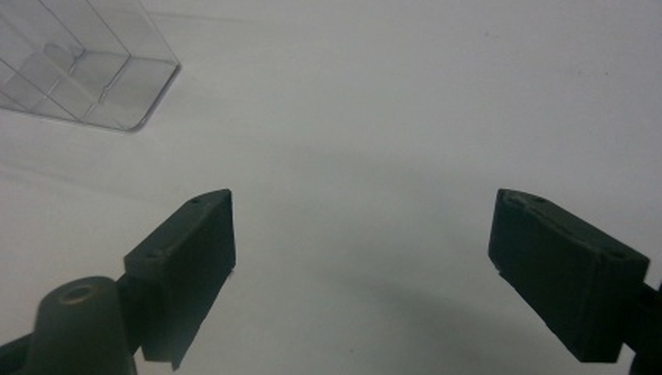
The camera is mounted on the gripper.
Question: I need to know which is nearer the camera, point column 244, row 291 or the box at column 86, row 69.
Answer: Point column 244, row 291.

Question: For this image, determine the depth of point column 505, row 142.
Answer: 6.4 in.

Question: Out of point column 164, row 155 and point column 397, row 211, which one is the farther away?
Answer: Point column 164, row 155.

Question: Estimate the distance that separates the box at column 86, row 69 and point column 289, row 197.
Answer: 5.3 in.

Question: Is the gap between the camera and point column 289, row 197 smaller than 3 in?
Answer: Nope.

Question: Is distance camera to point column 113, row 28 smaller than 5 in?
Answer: Nope.

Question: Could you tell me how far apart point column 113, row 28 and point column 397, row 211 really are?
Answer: 6.9 in.

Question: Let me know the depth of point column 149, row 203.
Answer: 6.9 in.

